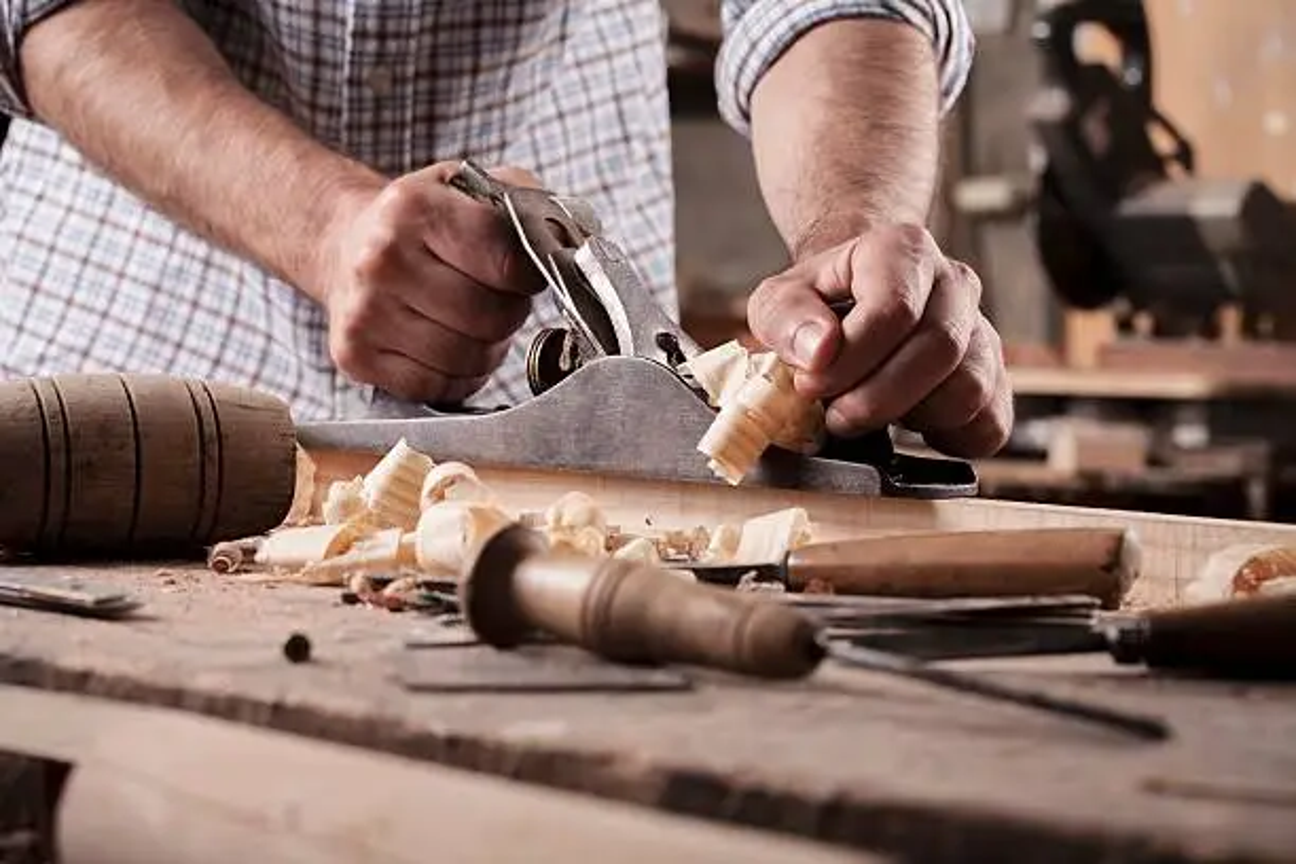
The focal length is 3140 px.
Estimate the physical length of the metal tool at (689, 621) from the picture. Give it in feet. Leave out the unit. 0.7
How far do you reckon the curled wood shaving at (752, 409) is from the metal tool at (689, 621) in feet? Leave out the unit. 1.2
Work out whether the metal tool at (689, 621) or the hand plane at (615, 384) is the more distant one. hand plane
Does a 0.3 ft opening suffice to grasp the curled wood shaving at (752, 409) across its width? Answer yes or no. Yes
